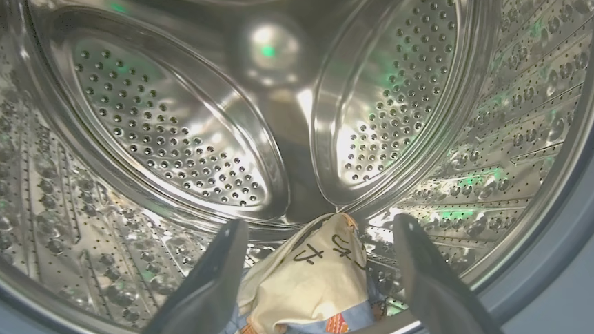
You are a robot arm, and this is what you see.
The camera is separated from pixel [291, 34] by 15.1 in.
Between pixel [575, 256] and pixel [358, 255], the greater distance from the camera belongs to pixel [358, 255].
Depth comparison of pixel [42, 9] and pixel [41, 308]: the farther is pixel [42, 9].
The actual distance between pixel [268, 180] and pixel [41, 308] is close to 11.7 in.
